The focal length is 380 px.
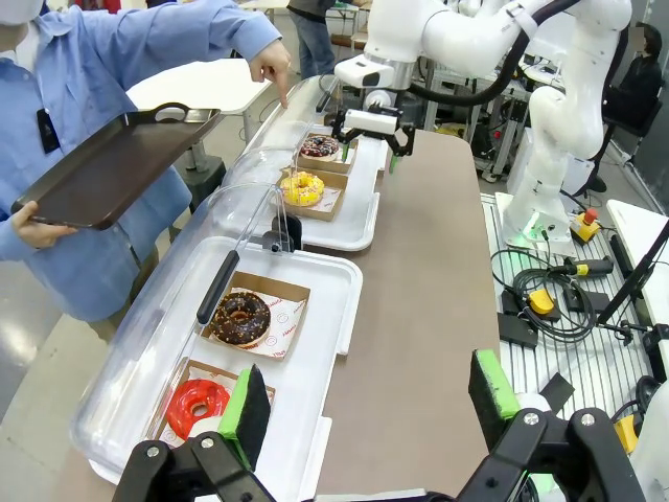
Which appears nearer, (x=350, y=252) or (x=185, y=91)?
(x=350, y=252)

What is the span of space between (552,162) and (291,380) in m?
0.79

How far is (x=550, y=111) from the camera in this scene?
743 millimetres

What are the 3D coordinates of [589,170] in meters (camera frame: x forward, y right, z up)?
(1.904, 1.559, 0.519)

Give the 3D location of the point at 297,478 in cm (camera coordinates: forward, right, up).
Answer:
(40.9, -4.4, -27.3)

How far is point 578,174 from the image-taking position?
1913 millimetres

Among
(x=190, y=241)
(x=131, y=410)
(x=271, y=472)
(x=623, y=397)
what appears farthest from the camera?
(x=623, y=397)

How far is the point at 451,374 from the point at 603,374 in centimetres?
46.7

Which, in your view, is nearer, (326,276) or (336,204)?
(326,276)

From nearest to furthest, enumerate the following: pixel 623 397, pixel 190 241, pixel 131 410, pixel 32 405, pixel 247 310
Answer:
pixel 131 410, pixel 190 241, pixel 247 310, pixel 623 397, pixel 32 405

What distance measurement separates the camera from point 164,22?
48.8 cm

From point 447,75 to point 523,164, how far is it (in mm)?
723

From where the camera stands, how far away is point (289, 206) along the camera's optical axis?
0.75 meters

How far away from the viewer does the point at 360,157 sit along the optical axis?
3.012 feet

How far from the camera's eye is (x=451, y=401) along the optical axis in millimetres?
502

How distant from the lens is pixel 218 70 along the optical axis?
1424 mm

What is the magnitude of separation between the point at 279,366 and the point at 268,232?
0.23 metres

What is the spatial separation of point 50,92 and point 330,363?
0.60 m

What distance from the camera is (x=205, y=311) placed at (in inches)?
13.88

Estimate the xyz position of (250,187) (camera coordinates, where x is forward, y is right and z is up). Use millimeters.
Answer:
(525, -118, 97)

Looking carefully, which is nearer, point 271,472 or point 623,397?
point 271,472

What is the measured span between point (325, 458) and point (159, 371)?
0.24 metres

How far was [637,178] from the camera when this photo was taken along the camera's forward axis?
2.88 m
